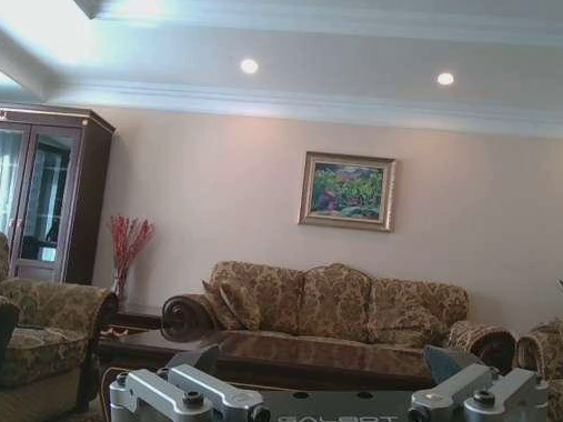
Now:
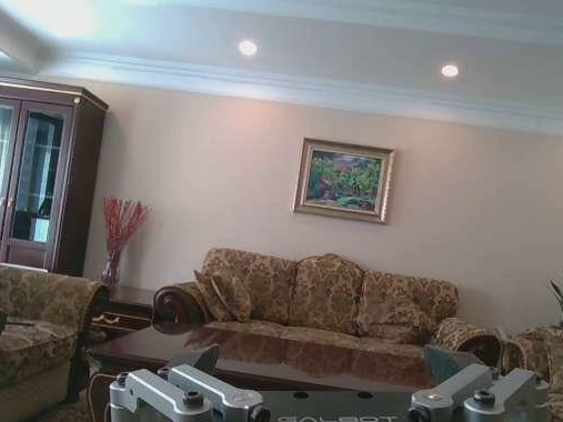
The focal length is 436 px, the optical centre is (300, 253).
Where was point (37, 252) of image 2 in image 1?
[45, 271]
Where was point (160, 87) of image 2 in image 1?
[165, 108]
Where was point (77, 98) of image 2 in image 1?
[85, 120]
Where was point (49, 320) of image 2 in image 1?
[59, 326]
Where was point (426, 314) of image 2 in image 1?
[437, 318]
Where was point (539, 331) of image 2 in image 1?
[553, 324]
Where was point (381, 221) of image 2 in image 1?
[386, 229]
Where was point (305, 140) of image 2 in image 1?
[308, 153]
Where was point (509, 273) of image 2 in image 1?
[517, 276]
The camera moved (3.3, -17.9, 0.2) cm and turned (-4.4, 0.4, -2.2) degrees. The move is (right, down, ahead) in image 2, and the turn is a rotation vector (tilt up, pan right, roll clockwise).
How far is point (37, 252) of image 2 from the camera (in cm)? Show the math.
Same point in image 1: (45, 271)
Lens distortion: small
With the camera's turn undone = (45, 271) rotated by (4.4, -0.4, 2.2) degrees = (41, 228)
Shift in y = 228 - 252 = -24 px
Pixels from centre = 228 - 253 = -25 px
Depth = (focal length × move down - pixels from centre × move ahead) / shift = (436 × (-17.9) - (-25) × 0.2) / (-24) = (-7804.4 - (-5)) / (-24) = -7799.4 / (-24) = 325.0 cm
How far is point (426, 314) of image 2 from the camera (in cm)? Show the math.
Same point in image 1: (437, 318)
Lens distortion: small
With the camera's turn undone = (437, 318) rotated by (4.4, -0.4, 2.2) degrees = (431, 289)
Shift in y = 289 - 314 = -25 px
Pixels from centre = 289 - 253 = 36 px
Depth = (focal length × move down - pixels from centre × move ahead) / shift = (436 × (-17.9) - 36 × 0.2) / (-25) = (-7804.4 - 7.2) / (-25) = -7811.6 / (-25) = 312.5 cm
